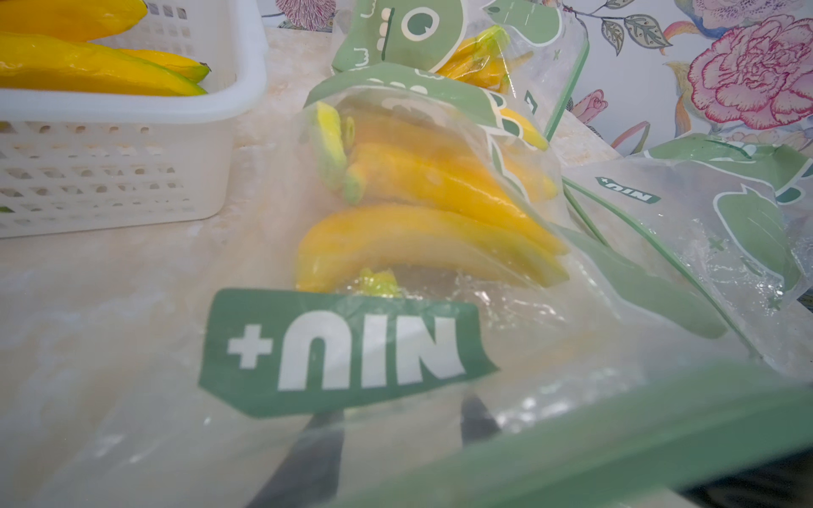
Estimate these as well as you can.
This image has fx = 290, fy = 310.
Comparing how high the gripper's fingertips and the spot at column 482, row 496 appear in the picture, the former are higher.
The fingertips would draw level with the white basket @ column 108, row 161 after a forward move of 7.2 centimeters.
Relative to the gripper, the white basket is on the left.
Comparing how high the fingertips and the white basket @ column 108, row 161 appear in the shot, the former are lower.
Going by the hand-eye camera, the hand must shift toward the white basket up.
